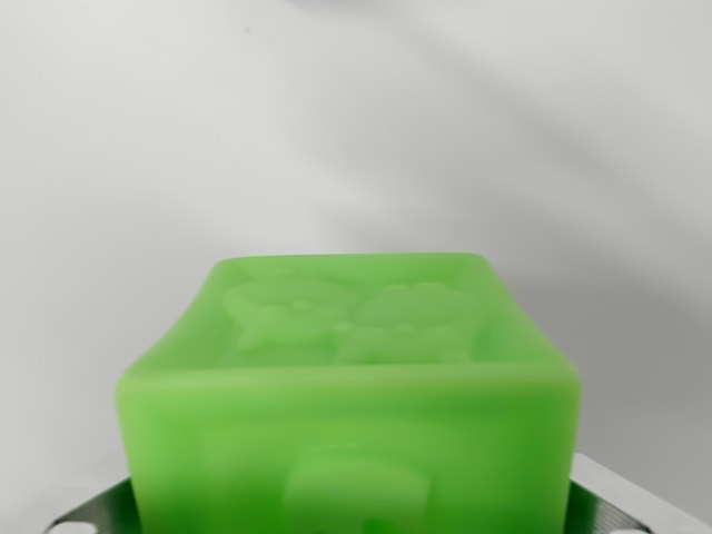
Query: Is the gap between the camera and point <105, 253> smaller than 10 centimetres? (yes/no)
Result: No.
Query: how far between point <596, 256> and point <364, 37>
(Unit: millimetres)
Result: Around 113 millimetres.
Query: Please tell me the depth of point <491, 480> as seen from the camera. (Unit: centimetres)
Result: Around 7.6 centimetres.
